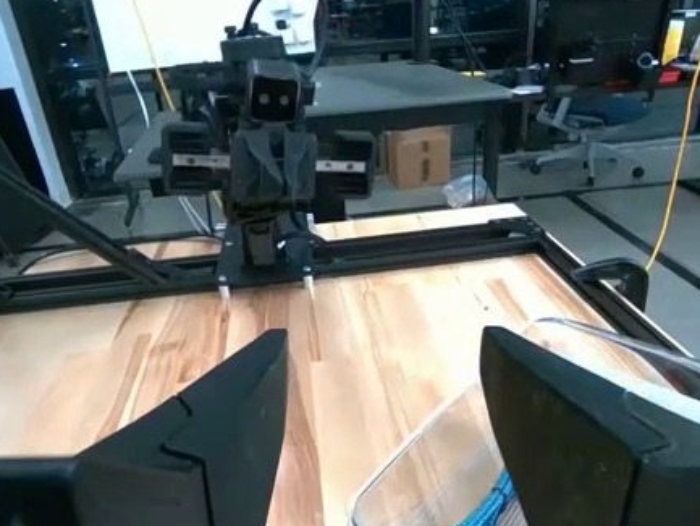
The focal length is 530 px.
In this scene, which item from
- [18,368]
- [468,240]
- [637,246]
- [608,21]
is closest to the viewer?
[18,368]

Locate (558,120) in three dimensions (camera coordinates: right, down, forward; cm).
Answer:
(132.3, -90.3, 331.9)

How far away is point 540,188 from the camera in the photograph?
10.645 ft

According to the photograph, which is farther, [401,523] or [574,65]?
[574,65]

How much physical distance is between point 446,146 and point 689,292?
1620 millimetres

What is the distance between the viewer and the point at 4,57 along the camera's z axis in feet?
9.759

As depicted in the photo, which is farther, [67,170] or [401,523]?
[67,170]

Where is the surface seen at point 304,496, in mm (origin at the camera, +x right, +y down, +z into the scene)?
(-34, 173, 390)

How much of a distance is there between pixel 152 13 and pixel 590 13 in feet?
6.482

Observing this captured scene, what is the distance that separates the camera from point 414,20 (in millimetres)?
1331

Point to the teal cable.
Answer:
[493, 517]

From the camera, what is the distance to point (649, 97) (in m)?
2.286

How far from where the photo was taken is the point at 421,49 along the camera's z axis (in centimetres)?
136.7

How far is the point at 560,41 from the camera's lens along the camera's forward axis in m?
2.025

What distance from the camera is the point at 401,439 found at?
1.430ft

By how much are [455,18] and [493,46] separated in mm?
311

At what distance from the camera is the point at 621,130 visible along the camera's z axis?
11.261 ft
